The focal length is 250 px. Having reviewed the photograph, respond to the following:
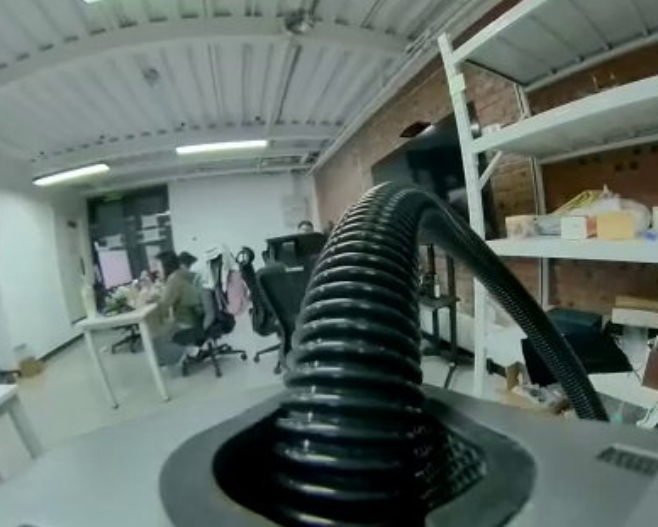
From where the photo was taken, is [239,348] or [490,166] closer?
[490,166]

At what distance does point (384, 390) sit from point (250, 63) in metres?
2.990

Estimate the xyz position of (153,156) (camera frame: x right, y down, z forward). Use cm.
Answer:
(-296.9, -176.8, 370.1)

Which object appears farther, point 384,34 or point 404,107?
point 404,107

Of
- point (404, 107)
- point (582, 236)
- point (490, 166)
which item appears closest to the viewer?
point (582, 236)

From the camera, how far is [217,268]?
2293 mm

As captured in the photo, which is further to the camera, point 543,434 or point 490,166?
point 490,166

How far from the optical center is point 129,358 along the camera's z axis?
8.893 ft

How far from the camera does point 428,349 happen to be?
198.1 centimetres

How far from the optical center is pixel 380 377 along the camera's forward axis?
6.4 cm

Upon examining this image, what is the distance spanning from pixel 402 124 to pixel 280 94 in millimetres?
1587

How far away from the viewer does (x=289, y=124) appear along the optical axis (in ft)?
12.117

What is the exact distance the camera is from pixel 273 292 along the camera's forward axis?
4.605 feet

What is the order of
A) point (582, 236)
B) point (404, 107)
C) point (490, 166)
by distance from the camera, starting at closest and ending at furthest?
point (582, 236)
point (490, 166)
point (404, 107)

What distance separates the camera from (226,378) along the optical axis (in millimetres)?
2161

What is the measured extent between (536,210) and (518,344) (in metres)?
0.813

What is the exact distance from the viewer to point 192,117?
2.962m

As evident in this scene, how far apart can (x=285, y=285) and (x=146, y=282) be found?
2.243 m

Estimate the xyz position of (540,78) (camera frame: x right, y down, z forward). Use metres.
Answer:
(1.133, -1.011, 0.943)

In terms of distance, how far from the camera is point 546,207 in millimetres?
1165

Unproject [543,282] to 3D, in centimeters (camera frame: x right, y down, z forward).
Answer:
(123.5, 11.6, 120.6)

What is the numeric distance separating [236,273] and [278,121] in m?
2.537

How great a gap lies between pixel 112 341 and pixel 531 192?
5076mm
